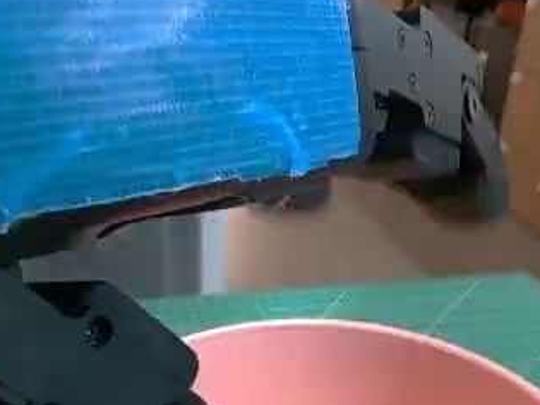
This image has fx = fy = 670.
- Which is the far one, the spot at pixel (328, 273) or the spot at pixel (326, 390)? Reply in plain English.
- My answer is the spot at pixel (328, 273).
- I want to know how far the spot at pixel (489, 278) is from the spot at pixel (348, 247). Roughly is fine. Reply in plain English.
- Best guess: 1.67 metres.
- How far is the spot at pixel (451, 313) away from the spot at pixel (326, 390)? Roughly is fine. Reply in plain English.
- Estimated: 0.23 metres.
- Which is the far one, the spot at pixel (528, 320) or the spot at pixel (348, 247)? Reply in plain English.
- The spot at pixel (348, 247) is more distant.
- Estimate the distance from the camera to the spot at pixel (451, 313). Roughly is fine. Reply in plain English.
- It's 0.50 metres away.
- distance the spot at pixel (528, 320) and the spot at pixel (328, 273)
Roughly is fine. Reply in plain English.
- It's about 1.55 metres.
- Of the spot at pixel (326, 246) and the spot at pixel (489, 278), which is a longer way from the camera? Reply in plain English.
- I think the spot at pixel (326, 246).
